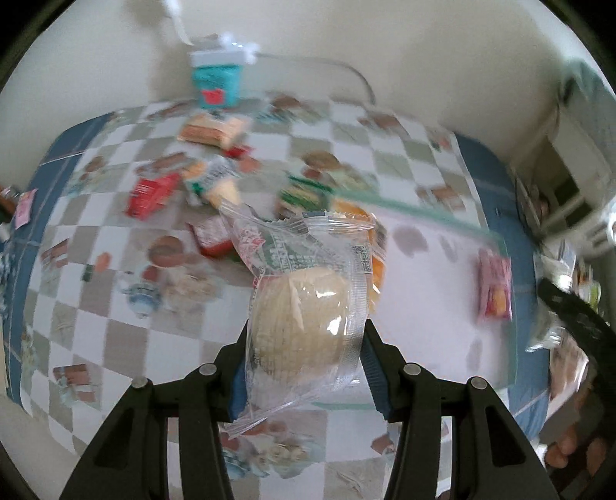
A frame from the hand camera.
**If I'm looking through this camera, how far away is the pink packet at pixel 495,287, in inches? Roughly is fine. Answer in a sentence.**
From where the picture was taken, the pink packet at pixel 495,287 is about 10 in away.

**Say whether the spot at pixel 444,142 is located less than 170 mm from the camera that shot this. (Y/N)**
N.

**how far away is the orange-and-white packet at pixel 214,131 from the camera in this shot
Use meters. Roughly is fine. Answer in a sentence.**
The z-distance from the camera to the orange-and-white packet at pixel 214,131 is 0.28 m.

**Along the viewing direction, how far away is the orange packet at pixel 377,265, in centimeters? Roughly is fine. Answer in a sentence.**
The range from the camera to the orange packet at pixel 377,265 is 23 cm.

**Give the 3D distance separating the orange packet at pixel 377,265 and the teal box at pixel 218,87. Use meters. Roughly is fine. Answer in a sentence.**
A straight line from the orange packet at pixel 377,265 to the teal box at pixel 218,87 would be 0.39 m long.

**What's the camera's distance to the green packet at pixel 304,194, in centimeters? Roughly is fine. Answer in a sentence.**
The camera sees the green packet at pixel 304,194 at a depth of 27 cm.

